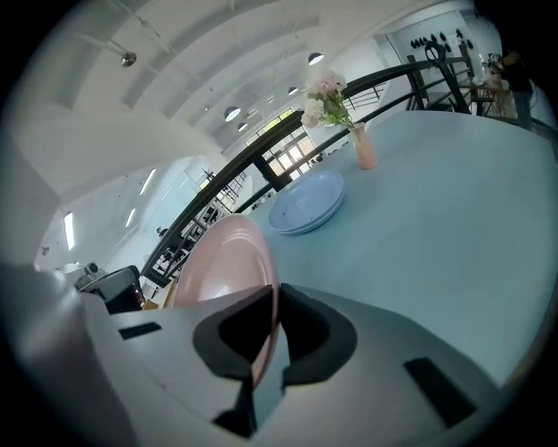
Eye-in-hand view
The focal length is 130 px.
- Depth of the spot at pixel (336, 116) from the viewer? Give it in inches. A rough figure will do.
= 10
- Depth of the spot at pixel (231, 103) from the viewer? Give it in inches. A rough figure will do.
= 154
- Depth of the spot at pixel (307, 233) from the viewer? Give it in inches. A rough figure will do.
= 13
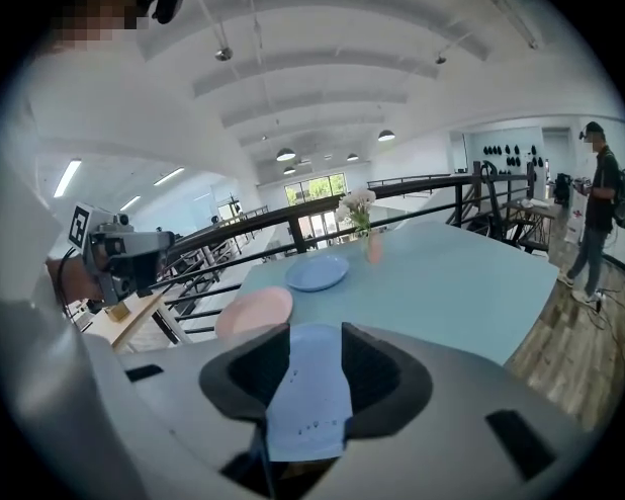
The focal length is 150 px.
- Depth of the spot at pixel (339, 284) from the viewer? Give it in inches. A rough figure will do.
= 20
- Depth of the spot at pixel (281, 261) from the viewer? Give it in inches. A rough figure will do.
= 32
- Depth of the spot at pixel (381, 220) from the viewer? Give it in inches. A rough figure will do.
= 38
